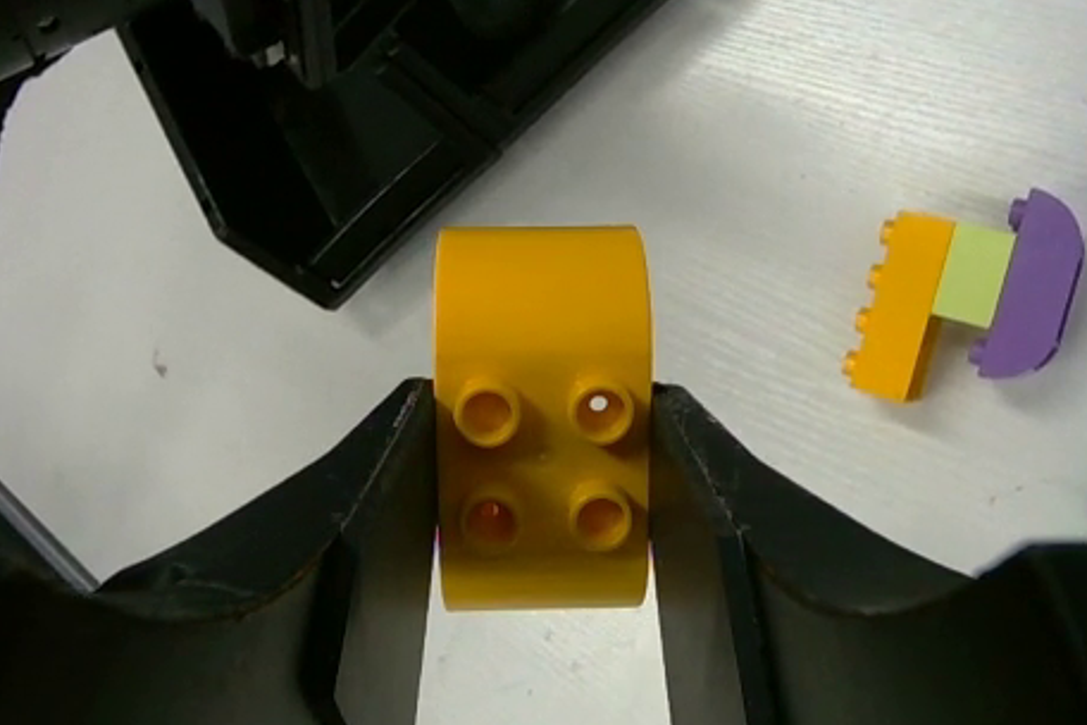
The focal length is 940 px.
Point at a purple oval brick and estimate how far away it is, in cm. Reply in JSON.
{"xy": [1019, 344], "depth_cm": 29.7}
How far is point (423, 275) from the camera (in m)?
0.462
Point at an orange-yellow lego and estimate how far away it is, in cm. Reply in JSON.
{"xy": [542, 311], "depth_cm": 13.7}
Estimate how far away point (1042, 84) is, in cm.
32.9
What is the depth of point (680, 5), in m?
0.405
